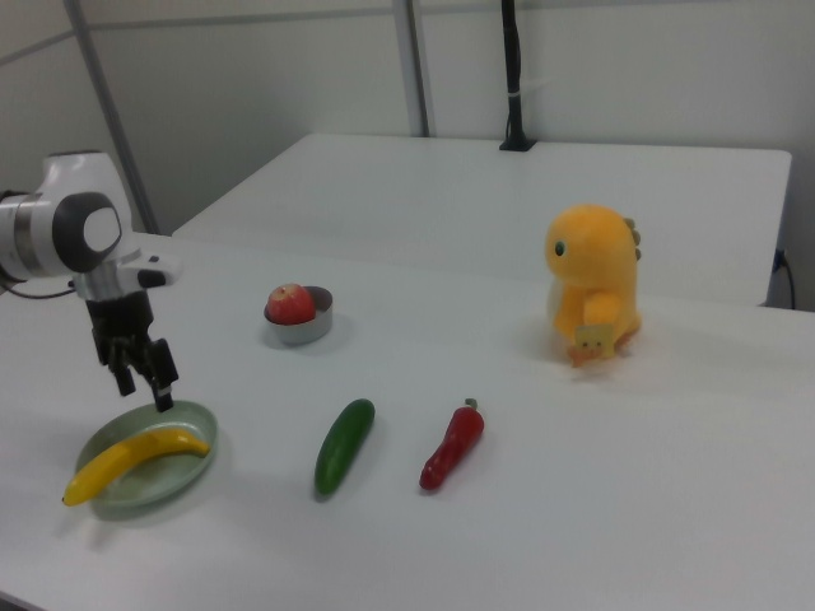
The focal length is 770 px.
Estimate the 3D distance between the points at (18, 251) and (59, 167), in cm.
11.4
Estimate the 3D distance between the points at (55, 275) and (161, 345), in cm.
16.6
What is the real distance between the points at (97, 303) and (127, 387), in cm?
15.6
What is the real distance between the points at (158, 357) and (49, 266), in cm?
18.9
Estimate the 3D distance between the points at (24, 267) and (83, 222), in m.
0.083
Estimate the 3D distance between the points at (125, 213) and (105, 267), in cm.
7.2
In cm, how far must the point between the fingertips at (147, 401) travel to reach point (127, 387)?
4.5
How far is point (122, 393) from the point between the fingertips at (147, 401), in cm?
4.5
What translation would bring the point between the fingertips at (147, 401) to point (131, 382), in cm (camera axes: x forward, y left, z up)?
2.6, 3.0, 2.4
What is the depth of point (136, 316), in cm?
98.6
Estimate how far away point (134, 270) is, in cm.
95.5
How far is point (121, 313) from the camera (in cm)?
97.4
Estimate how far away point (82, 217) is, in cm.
84.7
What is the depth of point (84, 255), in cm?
85.5
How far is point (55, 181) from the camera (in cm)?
87.2
